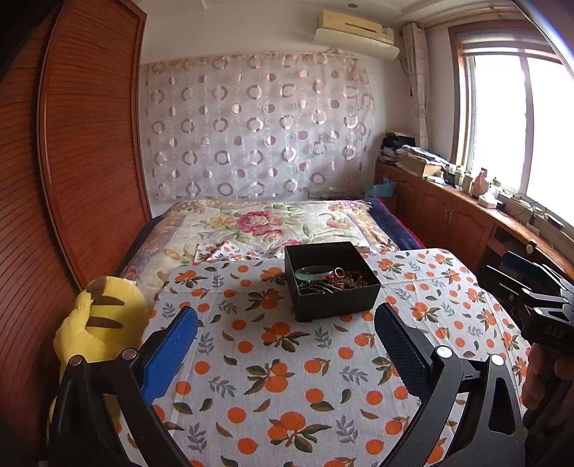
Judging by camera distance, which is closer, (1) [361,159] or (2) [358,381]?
(2) [358,381]

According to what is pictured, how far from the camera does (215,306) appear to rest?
33.8 centimetres

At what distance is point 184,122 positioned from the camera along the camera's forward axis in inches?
66.68

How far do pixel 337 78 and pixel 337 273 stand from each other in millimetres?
2142

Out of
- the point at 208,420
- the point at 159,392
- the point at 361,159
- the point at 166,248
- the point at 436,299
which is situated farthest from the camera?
the point at 361,159

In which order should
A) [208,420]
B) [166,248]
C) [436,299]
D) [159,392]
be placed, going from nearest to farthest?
[159,392]
[208,420]
[436,299]
[166,248]

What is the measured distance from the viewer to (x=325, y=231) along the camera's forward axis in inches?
45.21

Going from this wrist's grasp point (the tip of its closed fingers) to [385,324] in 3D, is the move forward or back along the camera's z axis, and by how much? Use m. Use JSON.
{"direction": "back", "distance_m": 0.036}

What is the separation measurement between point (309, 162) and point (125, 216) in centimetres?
172.0

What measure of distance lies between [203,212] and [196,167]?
3.015 feet

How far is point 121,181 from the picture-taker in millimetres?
848

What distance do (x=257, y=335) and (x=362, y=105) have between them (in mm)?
2309

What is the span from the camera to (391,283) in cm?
38.7

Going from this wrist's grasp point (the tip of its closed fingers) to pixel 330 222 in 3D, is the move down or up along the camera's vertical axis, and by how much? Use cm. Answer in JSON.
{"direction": "up", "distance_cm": 15.9}

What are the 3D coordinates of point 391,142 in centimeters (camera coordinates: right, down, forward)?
(108.3, -104.8, 191.6)

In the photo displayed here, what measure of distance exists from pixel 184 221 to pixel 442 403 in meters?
1.29

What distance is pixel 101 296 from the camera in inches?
15.10

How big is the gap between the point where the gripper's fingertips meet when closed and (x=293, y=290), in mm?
204

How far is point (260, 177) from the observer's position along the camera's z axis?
6.880 feet

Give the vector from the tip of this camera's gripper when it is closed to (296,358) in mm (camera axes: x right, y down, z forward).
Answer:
(14, 115, 132)

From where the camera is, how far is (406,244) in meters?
1.05

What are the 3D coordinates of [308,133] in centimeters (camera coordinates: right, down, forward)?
(21.5, -107.7, 193.7)

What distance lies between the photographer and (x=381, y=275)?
409mm

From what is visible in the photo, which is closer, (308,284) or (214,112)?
(308,284)

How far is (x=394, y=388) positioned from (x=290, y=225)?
104.5 cm

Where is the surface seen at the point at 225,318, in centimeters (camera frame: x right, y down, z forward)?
(-9.4, 11.4, 31.9)

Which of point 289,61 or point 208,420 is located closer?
point 208,420
